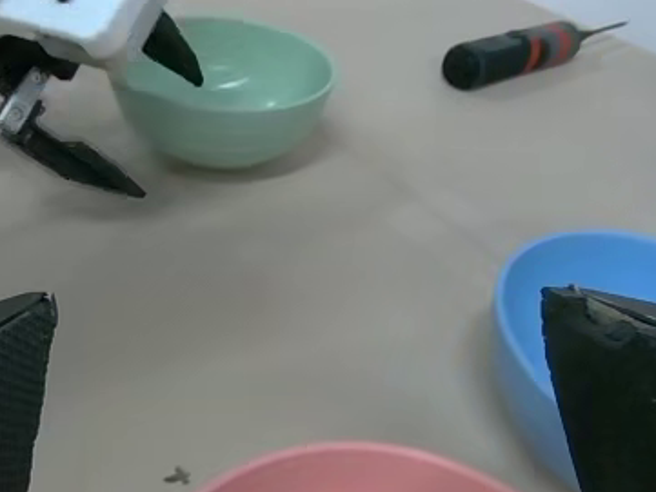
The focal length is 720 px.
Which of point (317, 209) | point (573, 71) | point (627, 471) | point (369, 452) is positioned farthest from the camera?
point (573, 71)

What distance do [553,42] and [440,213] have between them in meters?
0.264

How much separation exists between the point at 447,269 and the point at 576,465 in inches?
11.09

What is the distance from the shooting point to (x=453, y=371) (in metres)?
0.317

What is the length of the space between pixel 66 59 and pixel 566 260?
0.238 m

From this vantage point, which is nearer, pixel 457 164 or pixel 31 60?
pixel 31 60

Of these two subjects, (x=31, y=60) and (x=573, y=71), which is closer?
(x=31, y=60)

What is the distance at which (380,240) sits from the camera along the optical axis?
0.385 meters

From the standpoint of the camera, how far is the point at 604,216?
447mm

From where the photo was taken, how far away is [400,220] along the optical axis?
0.403 meters

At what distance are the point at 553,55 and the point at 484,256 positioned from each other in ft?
0.949

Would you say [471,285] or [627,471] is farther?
[471,285]

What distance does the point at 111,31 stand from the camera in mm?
267

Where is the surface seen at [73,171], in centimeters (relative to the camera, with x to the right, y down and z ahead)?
(-12.4, -3.6, 33.7)

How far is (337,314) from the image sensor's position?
33.2 cm

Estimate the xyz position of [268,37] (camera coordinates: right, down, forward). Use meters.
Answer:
(-0.039, -0.135, 0.460)

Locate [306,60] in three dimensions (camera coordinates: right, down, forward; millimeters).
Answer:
(-15, -120, 464)

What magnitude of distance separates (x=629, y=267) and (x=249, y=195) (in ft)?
0.618

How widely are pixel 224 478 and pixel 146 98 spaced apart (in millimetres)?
224

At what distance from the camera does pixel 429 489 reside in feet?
0.739

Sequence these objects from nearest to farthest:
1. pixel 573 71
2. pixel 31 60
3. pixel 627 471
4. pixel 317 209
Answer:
pixel 627 471, pixel 31 60, pixel 317 209, pixel 573 71

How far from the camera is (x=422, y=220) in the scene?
40.7 centimetres

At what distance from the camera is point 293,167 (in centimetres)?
42.4
